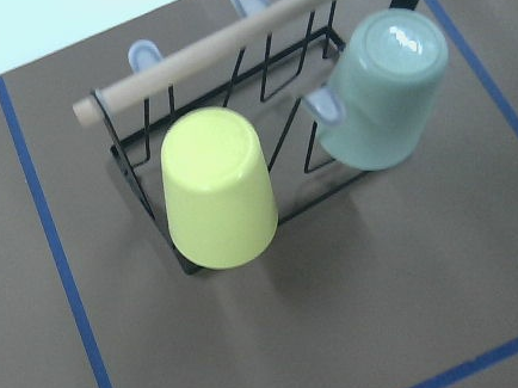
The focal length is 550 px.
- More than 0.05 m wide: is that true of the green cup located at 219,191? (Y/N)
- Y
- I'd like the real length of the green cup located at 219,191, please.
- about 97 mm
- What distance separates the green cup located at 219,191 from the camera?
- about 306 mm
